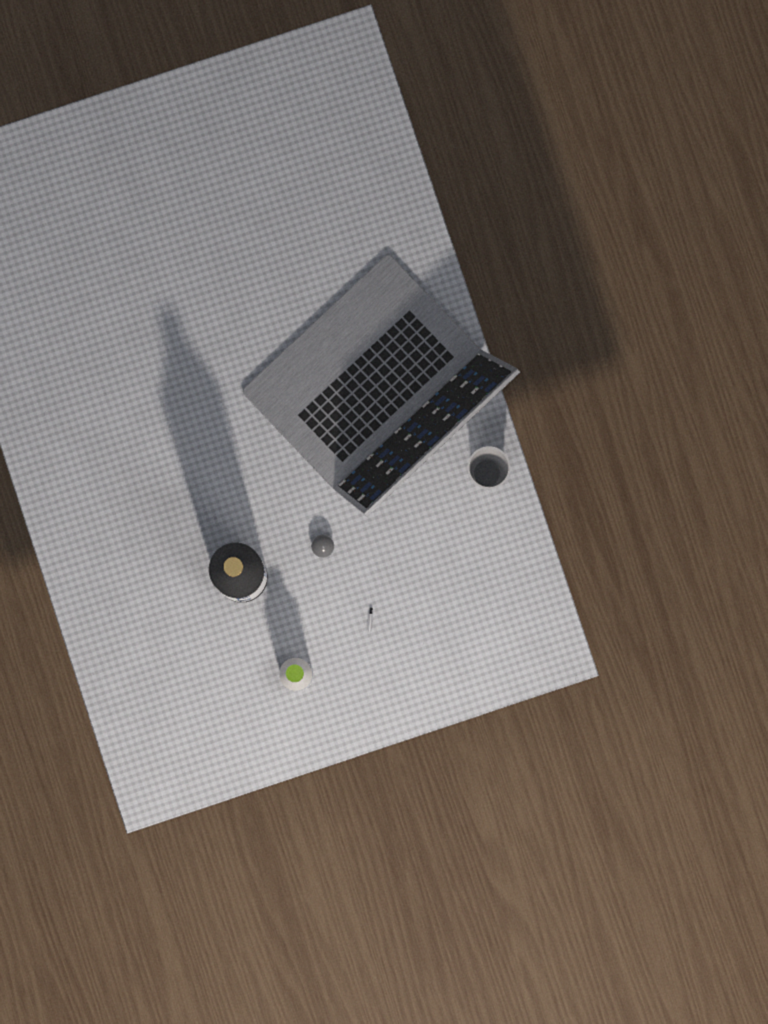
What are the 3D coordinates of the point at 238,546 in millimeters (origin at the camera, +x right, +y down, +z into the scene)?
(-237, 56, 5019)

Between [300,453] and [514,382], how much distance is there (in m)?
0.815

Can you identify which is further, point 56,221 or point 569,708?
point 569,708

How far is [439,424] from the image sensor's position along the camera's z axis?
5132mm

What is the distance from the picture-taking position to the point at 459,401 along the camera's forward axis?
16.895 feet

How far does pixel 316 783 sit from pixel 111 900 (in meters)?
0.450

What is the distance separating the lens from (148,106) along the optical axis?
17.460 feet

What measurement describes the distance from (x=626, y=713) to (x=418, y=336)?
40.18 inches

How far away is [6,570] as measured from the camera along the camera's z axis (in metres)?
5.937

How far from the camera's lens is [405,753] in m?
5.910

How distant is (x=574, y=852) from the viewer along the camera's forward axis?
19.342ft

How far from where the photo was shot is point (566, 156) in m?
5.996

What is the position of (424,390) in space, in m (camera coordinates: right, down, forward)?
(0.069, -0.208, 5.273)

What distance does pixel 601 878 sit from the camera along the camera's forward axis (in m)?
5.892

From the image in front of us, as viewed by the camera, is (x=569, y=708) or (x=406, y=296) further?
(x=569, y=708)

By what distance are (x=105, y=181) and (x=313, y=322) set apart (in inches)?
17.14
